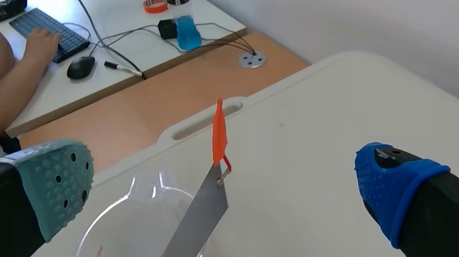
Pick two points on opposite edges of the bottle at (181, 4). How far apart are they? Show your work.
Actual size ≈ 5.8 cm
Opposite edges: (169, 8), (190, 3)
Size in the image = √((190 − 169)² + (8 − 3)²) = 22 px
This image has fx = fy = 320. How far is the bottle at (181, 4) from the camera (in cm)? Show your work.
Distance from the camera = focal length × actual size ÷ size in the image = 320 × 5.8 ÷ 22 = 84.4 cm
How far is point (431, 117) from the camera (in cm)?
39.5
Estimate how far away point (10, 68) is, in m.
0.912
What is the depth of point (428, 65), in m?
0.578
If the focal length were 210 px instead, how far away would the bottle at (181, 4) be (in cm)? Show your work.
Distance from the camera = focal length × actual size ÷ size in the image = 210 × 5.8 ÷ 22 = 55.4 cm
